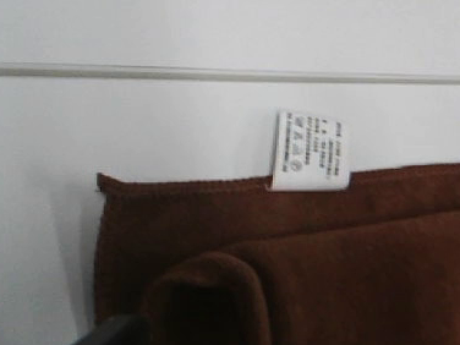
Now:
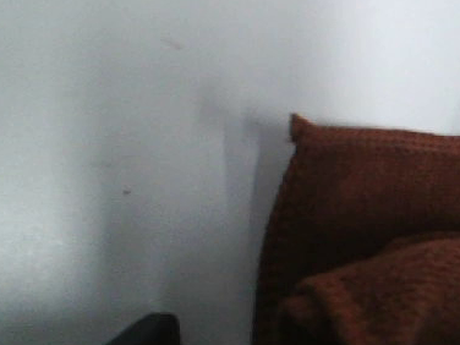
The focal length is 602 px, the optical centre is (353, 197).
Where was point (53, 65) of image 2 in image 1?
out of view
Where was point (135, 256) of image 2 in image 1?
out of view
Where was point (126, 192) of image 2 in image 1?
out of view
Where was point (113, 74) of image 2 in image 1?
out of view
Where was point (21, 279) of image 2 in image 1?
out of view
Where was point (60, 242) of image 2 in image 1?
out of view
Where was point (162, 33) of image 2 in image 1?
out of view
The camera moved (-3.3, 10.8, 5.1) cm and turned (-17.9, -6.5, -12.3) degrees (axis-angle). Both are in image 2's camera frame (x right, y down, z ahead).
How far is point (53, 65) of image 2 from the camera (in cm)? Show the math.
Same point in image 1: out of view, so can't triangulate
Depth ≈ 11.6 cm
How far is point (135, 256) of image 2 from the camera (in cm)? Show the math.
Same point in image 1: out of view, so can't triangulate
Depth ≈ 12.3 cm
